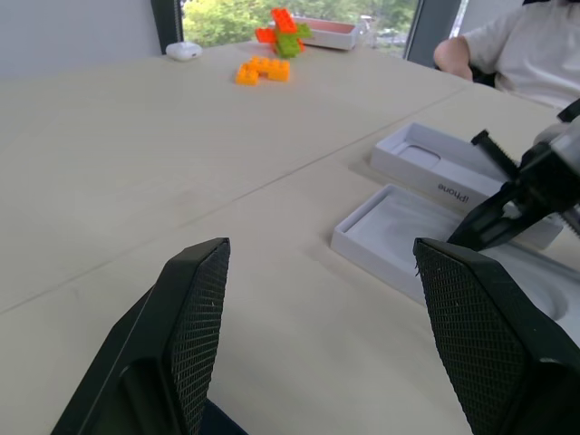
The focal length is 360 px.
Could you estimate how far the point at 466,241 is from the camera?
0.255 metres

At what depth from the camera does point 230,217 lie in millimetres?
282

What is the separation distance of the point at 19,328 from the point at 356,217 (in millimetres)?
234

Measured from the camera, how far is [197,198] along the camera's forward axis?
0.974 ft

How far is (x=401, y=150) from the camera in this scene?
1.279ft

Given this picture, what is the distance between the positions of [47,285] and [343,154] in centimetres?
28.1

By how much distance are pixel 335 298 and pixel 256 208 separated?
103 mm

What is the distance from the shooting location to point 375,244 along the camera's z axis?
271 millimetres

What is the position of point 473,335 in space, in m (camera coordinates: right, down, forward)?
(0.037, 0.024, 0.072)

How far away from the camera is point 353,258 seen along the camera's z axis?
255 mm

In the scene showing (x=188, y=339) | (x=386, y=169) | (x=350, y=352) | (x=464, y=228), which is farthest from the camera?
(x=386, y=169)

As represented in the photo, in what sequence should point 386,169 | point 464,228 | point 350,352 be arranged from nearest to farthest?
point 350,352 < point 464,228 < point 386,169

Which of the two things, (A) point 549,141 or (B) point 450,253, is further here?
(A) point 549,141

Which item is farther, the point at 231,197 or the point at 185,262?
the point at 231,197

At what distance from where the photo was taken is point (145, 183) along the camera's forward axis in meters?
0.305

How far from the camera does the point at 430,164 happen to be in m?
0.377

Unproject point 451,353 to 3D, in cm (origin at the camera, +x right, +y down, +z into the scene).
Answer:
(3.6, 3.0, 8.0)

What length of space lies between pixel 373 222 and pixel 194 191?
0.153 m

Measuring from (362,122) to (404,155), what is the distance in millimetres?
81

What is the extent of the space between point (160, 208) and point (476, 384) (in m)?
0.258

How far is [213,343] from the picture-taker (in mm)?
84

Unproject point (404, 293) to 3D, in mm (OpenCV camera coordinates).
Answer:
(75, 49, 239)

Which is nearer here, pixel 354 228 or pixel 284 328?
pixel 284 328
